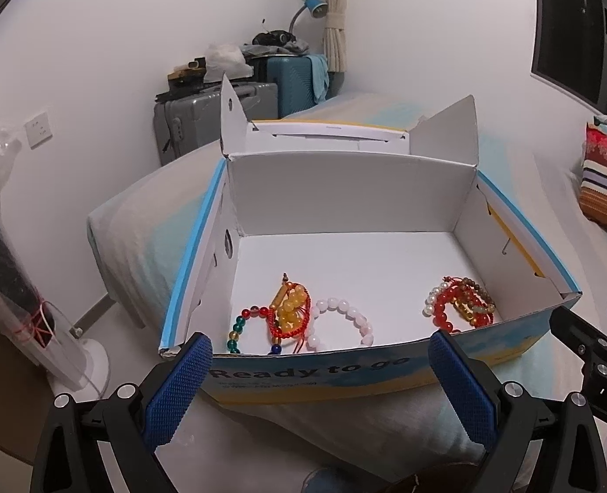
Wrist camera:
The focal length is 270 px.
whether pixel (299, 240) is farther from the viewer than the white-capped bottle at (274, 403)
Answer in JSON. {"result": null}
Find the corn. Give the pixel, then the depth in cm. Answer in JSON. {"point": null, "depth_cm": null}
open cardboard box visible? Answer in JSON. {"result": true}
